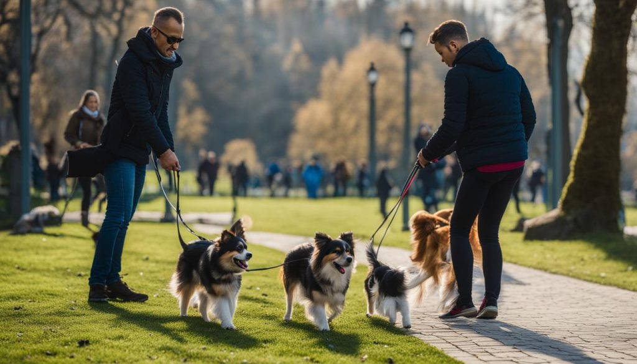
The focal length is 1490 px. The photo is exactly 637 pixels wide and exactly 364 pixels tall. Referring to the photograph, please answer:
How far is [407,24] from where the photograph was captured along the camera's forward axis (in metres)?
35.2

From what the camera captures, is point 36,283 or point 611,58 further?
point 611,58

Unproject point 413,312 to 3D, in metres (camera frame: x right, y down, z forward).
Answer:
(0.94, 1.29, 14.71)

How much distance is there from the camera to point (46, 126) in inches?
3119

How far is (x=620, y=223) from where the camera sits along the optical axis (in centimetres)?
2924

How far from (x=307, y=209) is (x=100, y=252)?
1624 inches

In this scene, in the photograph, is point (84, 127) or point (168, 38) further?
point (84, 127)

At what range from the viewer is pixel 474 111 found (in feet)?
41.2

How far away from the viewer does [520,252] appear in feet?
83.2

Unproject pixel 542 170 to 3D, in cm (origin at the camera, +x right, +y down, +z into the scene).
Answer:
(988, -49, 6557)

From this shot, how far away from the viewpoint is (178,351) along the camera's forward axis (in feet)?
34.3

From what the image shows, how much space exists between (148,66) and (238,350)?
3.61 m

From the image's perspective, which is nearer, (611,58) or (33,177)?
(611,58)

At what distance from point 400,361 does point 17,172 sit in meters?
20.7

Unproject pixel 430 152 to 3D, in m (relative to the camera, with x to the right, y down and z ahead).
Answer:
(0.96, -0.26, 12.76)

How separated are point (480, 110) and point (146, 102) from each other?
295 centimetres

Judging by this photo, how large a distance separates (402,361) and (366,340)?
1.60 m

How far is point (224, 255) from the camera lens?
40.6ft

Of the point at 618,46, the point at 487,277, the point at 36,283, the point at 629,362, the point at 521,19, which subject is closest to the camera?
the point at 629,362

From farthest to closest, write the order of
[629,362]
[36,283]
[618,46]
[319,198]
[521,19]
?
[319,198], [521,19], [618,46], [36,283], [629,362]

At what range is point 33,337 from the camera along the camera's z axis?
1099 cm

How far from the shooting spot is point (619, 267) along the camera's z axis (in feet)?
70.4

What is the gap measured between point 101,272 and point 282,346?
127 inches
